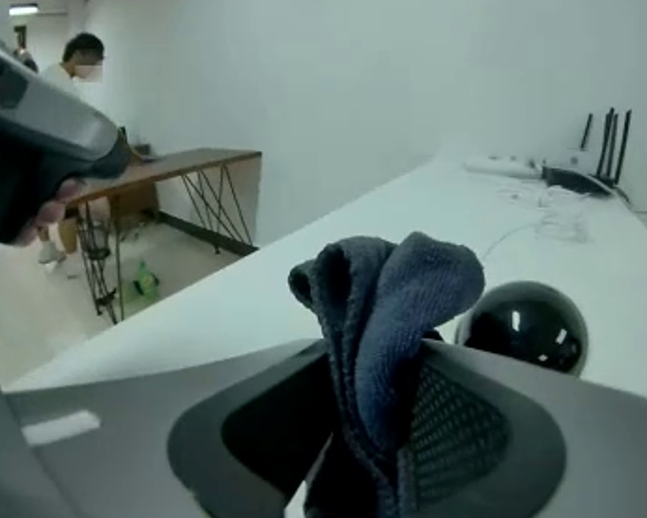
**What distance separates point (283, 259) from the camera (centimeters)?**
Estimated at 38.9 cm.

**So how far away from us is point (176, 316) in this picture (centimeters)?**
I'd estimate 29.4 cm.

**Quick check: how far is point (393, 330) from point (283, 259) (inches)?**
approx 12.2 in

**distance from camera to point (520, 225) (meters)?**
Somewhere near 0.417 m.

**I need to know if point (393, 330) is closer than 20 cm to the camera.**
Yes

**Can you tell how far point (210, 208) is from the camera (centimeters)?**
Somewhere near 197.0 cm.

